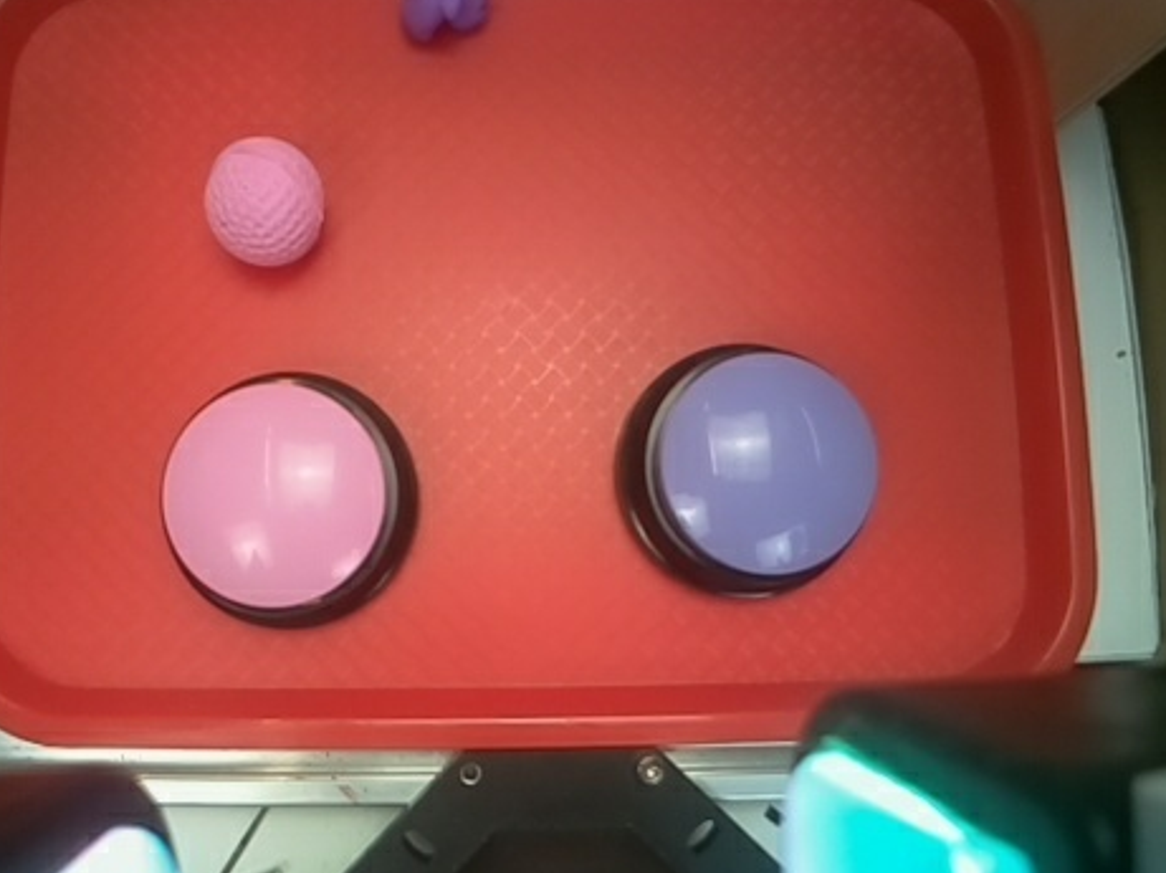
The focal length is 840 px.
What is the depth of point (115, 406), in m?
0.297
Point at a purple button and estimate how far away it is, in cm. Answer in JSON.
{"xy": [760, 461], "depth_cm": 27.0}
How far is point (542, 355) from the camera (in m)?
0.301
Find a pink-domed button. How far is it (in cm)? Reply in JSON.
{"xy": [284, 497], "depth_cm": 26.6}
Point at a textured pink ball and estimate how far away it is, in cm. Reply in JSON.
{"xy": [269, 203], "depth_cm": 27.9}
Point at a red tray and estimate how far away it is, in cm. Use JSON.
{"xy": [990, 282], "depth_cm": 30.7}
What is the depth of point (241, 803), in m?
0.289
